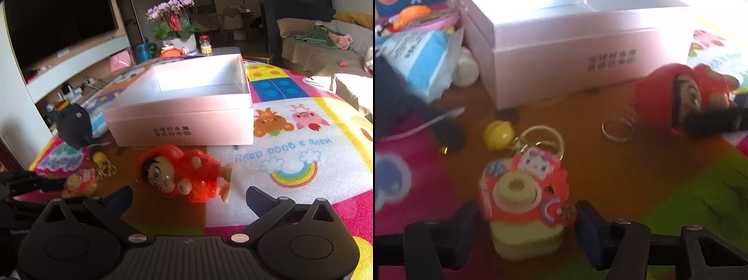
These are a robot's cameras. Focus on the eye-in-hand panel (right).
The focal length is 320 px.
> How about the yellow bell at (498, 134), does it exceed 0.9 centimetres across?
yes
> Length of the straight line joining the doll at (673, 100) and the blue packet at (421, 53)?
approximately 18.4 centimetres
> Which is farther out, the doll at (673, 100) or the blue packet at (421, 53)?
the blue packet
> For this image, determine the depth of the yellow bell at (498, 134).
approximately 20.5 centimetres
